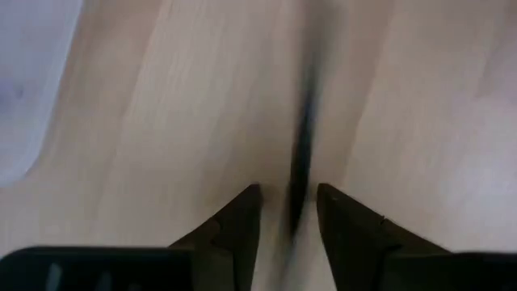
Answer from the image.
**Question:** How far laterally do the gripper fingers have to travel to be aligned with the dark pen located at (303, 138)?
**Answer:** 7 mm right

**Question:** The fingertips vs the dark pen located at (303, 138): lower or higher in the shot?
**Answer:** lower

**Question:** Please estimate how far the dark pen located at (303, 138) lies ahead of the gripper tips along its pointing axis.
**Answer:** 6 mm

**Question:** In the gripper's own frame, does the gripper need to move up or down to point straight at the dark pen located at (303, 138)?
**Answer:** up

